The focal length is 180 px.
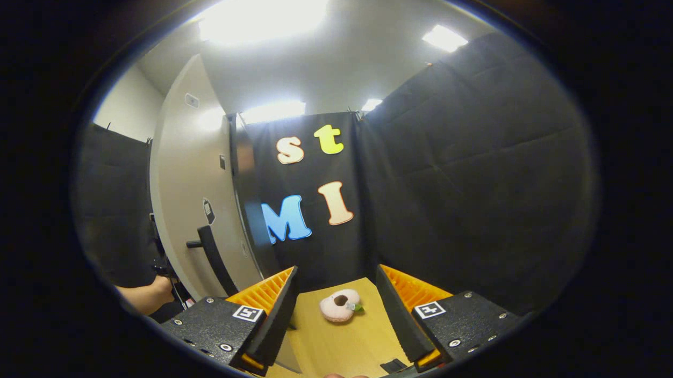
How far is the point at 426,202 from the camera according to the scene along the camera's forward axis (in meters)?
0.744

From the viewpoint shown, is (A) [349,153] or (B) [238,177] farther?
(A) [349,153]

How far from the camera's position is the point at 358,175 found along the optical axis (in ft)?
3.651

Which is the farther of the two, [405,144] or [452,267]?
[405,144]

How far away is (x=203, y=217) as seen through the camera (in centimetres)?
22.3

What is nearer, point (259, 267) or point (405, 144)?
point (259, 267)

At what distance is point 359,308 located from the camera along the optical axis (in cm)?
52.5

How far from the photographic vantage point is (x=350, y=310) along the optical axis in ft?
1.676

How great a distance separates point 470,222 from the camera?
0.533m

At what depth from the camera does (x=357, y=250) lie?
37.85 inches

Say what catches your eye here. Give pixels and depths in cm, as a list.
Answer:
- opened cabinet door (191, 209): 19.0 cm

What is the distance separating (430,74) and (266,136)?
1.167 meters

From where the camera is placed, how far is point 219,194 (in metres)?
0.321

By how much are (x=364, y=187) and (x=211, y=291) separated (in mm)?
1006

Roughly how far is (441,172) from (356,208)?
55.5cm

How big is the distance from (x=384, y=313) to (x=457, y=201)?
611mm

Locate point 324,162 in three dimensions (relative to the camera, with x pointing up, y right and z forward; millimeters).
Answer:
(199, -76, 1122)

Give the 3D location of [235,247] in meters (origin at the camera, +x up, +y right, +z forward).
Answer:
(-0.153, -0.234, 0.329)
